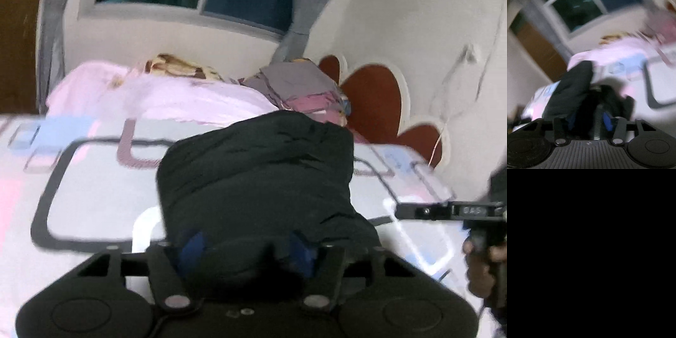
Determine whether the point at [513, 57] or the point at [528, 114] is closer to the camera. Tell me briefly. Should be the point at [528, 114].
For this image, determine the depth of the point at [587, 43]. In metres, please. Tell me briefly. I'd estimate 1.68 m.
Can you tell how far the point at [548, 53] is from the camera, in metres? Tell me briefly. It's about 1.88 m away.
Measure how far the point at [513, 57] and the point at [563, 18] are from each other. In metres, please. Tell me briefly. About 1.50 m.
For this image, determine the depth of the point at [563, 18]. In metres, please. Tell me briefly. Approximately 1.45 m.
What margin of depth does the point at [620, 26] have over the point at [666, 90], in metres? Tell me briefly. 1.14 m farther.
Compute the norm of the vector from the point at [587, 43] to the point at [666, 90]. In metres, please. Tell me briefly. approx 1.67 m
